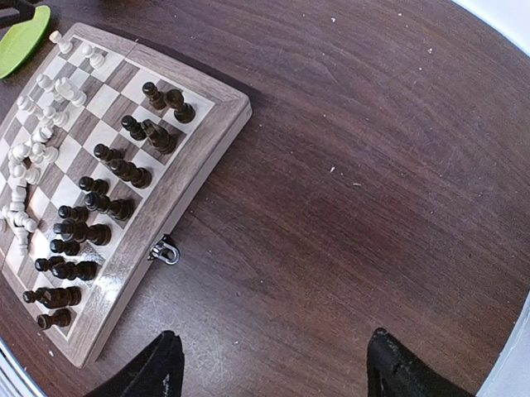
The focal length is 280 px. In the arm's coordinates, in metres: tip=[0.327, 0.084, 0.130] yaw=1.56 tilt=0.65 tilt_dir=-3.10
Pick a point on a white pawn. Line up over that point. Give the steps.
White pawn: pixel (55, 37)
Going straight down, the gripper lands at: (279, 301)
Error right in the image ≈ -0.243 m
Error up in the image ≈ 0.260 m
Image right, in the arm's axes = (cos(yaw), sin(yaw)) = (cos(1.56), sin(1.56)) = (0.011, 1.000)
Image up, in the arm's axes = (-sin(yaw), cos(yaw)) = (-1.000, 0.011)
Move = error right × image right + error up × image up = -0.243 × (0.011, 1.000) + 0.260 × (-1.000, 0.011) = (-0.263, -0.240) m
New position = tip + move = (0.327, 0.084) + (-0.263, -0.240) = (0.064, -0.156) m
Length of the move = √((-0.263)² + (-0.240)²) = 0.356 m
Lined up before moving (within 0.02 m)? 0.356 ≥ 0.02, so no
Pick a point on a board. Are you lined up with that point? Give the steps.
Board: pixel (111, 87)
Going straight down, the gripper lands at: (279, 301)
Error right in the image ≈ -0.156 m
Error up in the image ≈ 0.188 m
Image right, in the arm's axes = (cos(yaw), sin(yaw)) = (cos(1.56), sin(1.56)) = (0.011, 1.000)
Image up, in the arm's axes = (-sin(yaw), cos(yaw)) = (-1.000, 0.011)
Move = error right × image right + error up × image up = -0.156 × (0.011, 1.000) + 0.188 × (-1.000, 0.011) = (-0.190, -0.154) m
New position = tip + move = (0.327, 0.084) + (-0.190, -0.154) = (0.137, -0.070) m
Length of the move = √((-0.190)² + (-0.154)²) = 0.245 m
Lined up (within 0.02 m)? 0.245 ≥ 0.02, so no
